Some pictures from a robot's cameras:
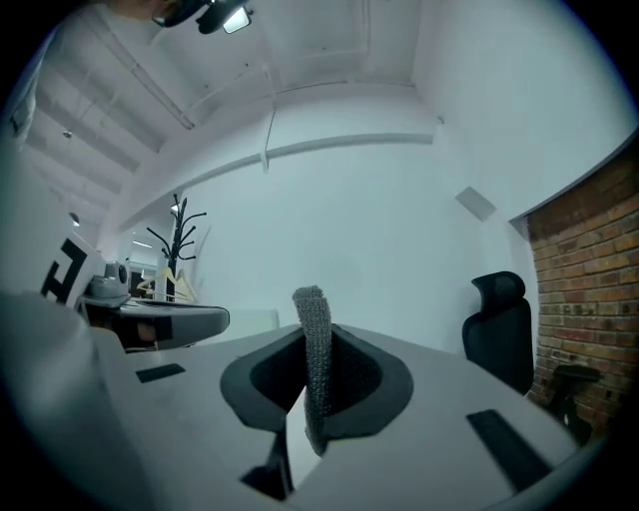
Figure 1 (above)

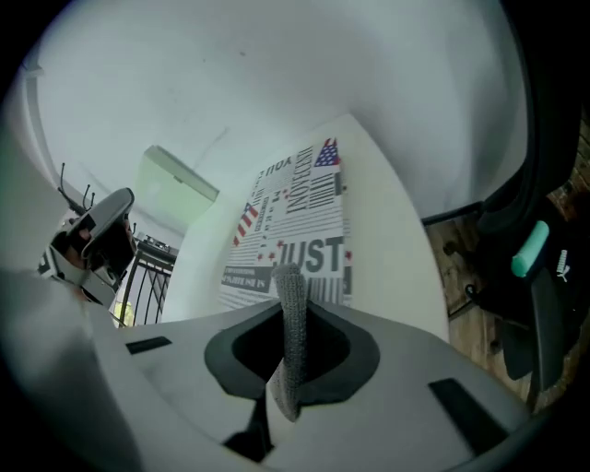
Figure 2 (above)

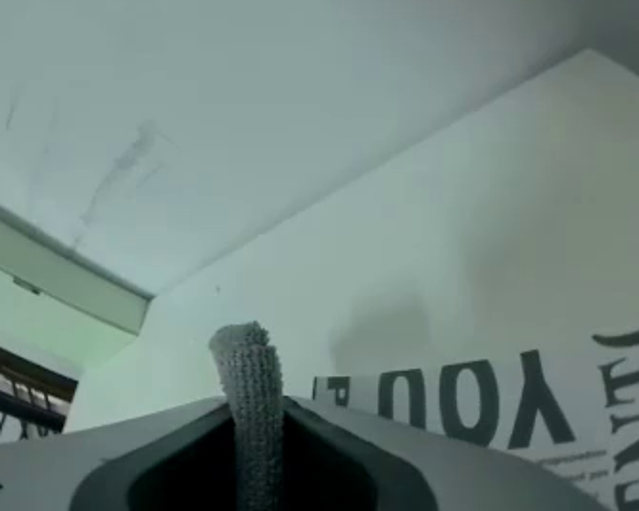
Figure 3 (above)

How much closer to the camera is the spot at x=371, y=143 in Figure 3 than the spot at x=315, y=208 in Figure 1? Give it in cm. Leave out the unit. 67.7
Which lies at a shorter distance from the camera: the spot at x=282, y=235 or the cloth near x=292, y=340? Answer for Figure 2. cloth near x=292, y=340
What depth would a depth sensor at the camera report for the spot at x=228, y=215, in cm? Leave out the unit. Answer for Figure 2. 35.9
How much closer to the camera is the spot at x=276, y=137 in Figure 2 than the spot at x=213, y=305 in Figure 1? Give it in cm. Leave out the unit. 56.9
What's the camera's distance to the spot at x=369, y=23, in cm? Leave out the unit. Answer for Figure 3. 14.2
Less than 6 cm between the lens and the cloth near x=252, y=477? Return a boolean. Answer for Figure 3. False
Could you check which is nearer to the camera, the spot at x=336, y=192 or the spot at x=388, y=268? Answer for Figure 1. spot at x=388, y=268
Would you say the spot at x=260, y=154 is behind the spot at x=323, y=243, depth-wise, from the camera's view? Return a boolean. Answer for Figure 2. True
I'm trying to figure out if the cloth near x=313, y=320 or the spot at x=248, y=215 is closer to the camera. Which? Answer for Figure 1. cloth near x=313, y=320
